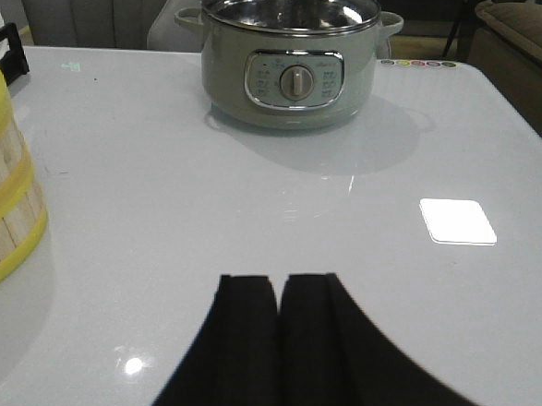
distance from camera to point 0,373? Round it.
I'd say 34 centimeters.
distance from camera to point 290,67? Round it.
I'd say 53 centimeters.
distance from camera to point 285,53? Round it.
I'd say 53 centimeters.
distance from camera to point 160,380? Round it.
I'd say 34 centimeters.
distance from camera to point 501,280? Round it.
I'd say 42 centimeters.
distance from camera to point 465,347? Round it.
I'd say 36 centimeters.
